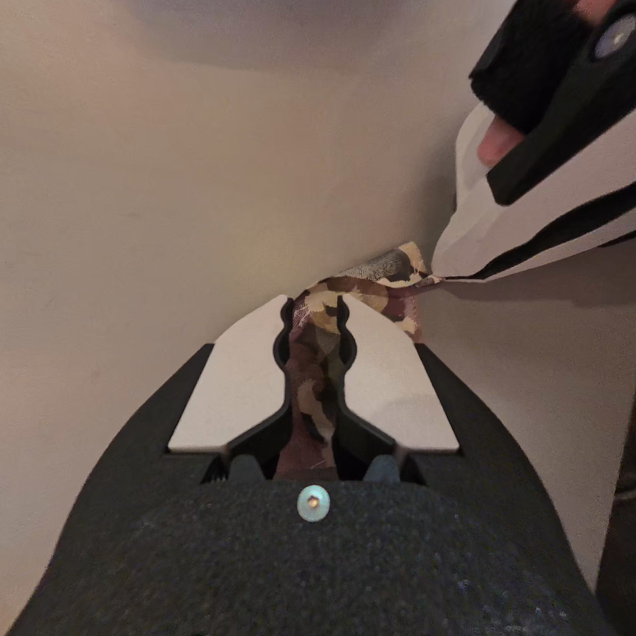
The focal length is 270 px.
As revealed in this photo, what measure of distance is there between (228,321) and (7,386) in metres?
0.146

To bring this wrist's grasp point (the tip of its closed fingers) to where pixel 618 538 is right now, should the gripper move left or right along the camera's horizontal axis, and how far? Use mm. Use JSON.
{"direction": "right", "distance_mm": 146}

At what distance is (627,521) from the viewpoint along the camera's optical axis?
0.128 metres

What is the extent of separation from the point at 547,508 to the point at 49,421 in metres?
0.233

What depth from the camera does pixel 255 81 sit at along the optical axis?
167 mm

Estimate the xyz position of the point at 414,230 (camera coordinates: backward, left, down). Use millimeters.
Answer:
(-148, -54, -49)

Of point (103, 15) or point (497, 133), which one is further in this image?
point (103, 15)

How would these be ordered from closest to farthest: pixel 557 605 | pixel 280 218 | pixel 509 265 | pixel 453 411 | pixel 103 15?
pixel 557 605, pixel 453 411, pixel 509 265, pixel 280 218, pixel 103 15

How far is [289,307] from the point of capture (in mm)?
118

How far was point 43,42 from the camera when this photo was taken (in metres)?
0.187

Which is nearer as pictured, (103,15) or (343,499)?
(343,499)

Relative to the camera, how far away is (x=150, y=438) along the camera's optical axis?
0.064 metres

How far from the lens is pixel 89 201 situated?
6.76 inches

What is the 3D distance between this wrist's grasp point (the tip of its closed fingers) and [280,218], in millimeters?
55

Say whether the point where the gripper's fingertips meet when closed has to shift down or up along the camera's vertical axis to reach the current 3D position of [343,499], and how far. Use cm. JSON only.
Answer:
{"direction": "down", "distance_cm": 4.4}

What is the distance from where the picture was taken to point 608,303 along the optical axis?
13.4cm

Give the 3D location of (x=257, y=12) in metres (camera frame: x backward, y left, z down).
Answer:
(-0.171, 0.038, -0.195)

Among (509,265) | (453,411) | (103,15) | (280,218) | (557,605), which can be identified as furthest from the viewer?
(103,15)

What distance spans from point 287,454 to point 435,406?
0.327ft

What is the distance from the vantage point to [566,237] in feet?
0.325

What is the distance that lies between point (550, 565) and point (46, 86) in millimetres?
332

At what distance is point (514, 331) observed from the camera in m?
0.137

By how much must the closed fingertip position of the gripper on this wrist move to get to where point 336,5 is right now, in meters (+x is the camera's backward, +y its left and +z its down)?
(-0.022, -0.013, -0.184)

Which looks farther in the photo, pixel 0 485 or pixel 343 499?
pixel 0 485

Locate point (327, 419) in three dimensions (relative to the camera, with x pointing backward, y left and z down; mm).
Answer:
(-143, -5, 55)

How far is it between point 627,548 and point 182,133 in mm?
330

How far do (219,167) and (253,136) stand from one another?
0.092 ft
